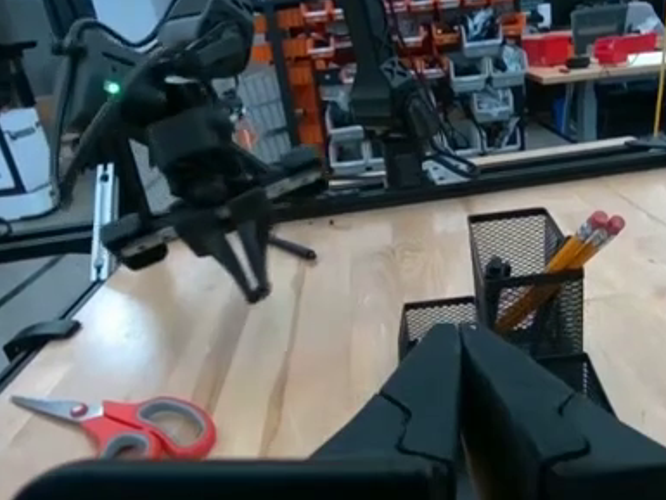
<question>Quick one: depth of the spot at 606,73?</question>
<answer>1977 millimeters</answer>
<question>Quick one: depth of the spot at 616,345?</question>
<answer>367 millimeters</answer>
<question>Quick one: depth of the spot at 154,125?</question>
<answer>434 millimeters</answer>
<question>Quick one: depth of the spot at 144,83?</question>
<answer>443 millimeters</answer>
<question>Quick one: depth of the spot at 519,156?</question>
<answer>772 millimeters</answer>
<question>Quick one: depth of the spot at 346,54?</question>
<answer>2098 millimeters</answer>
